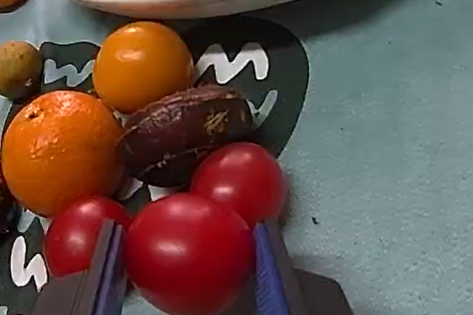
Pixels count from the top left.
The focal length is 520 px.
Q: Which object, the red tomato seen at (x=188, y=248) or the orange seen at (x=140, y=60), has more distance to the camera?
A: orange
Q: need width of the dark wrinkled fruit seen at (x=168, y=136)
Answer in centimeters. Leave out the unit.
A: 2.1
Q: longest dimension the dark wrinkled fruit seen at (x=168, y=136)
Answer in centimeters. Leave out the unit.
A: 4.1
Q: Does the red tomato seen at (x=188, y=248) surpass 6 centimeters in width?
A: no
Q: What distance is the dark wrinkled fruit seen at (x=168, y=136) from the camera at (centimeters)? Leave out the unit.
A: 15.0
